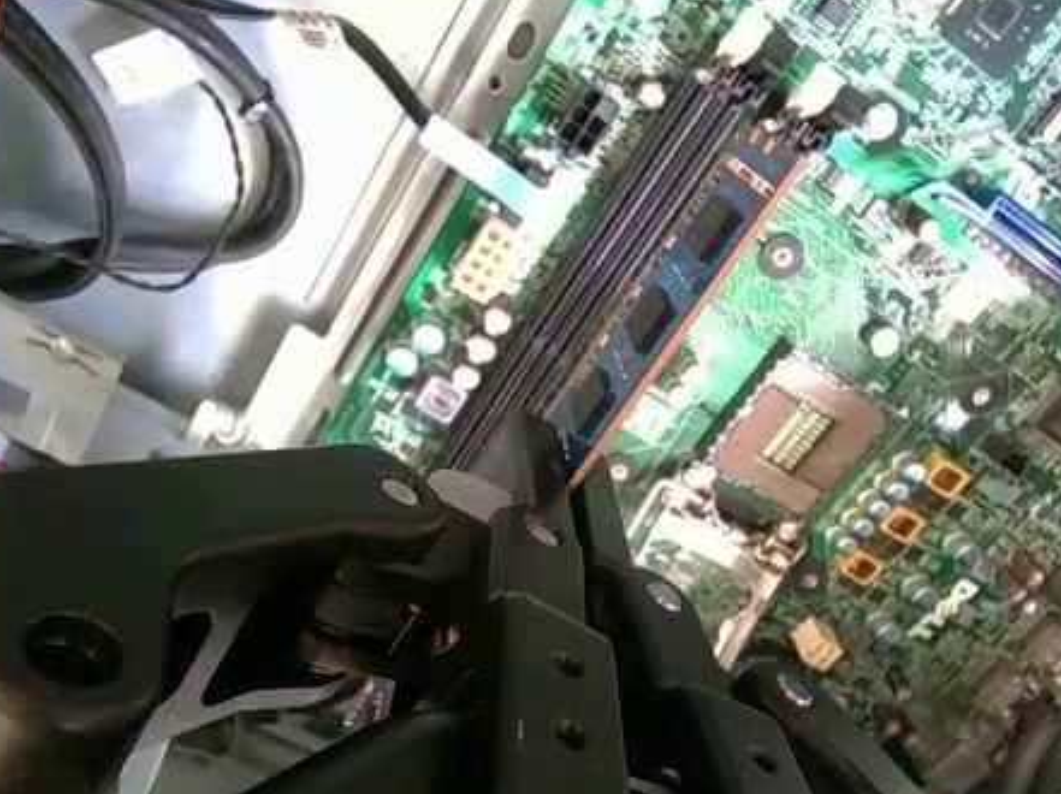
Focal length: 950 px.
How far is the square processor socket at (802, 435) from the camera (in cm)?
27.1
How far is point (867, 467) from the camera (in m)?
0.283
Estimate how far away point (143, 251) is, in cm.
25.1
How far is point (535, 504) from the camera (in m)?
0.128
